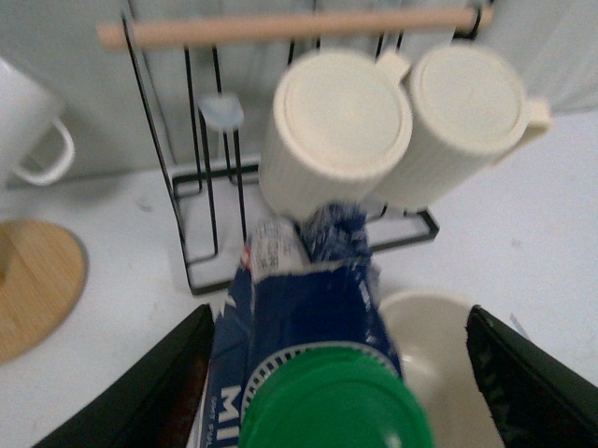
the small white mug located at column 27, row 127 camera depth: 0.207 m.
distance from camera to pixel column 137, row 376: 0.070 m.
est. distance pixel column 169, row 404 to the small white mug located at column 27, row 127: 0.206 m.
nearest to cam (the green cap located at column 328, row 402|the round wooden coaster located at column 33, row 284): The green cap.
